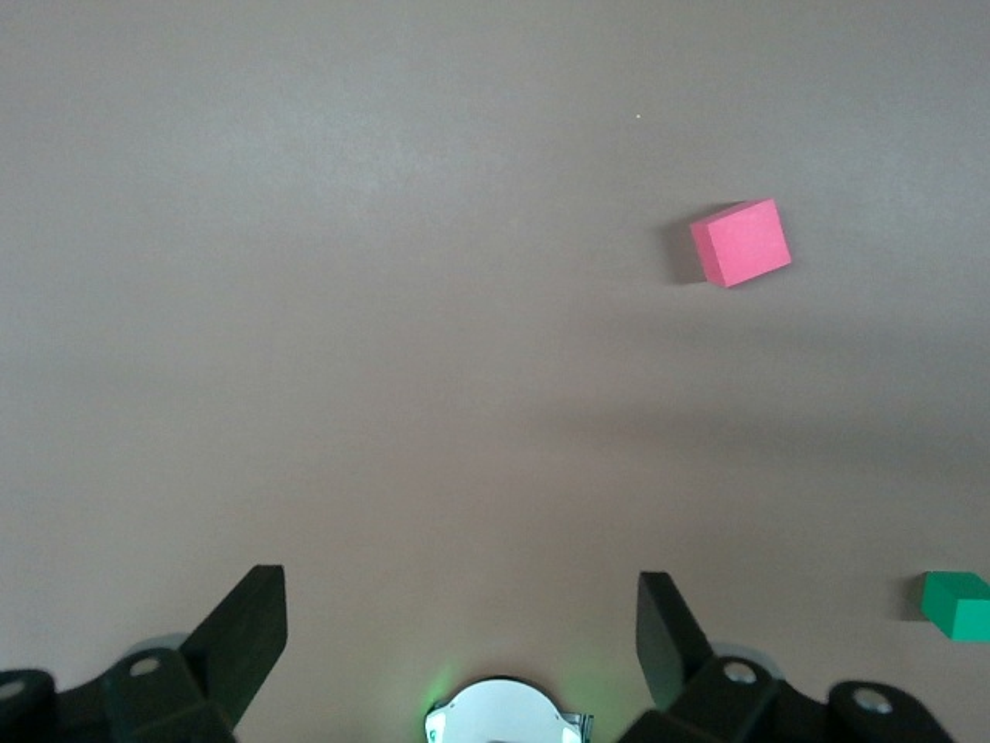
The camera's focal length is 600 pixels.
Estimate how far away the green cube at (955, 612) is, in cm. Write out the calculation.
Real size ≈ 6.8 cm
Edges: (954, 640), (957, 573)
Size in the image = √((957 - 954)² + (640 - 573)²) = 67 px
Distance = focal length · real size / size in the image = 600 · 6.8 / 67 = 60.9 cm
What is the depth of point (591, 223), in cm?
58.3
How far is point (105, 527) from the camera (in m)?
0.699
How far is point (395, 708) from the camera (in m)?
0.737
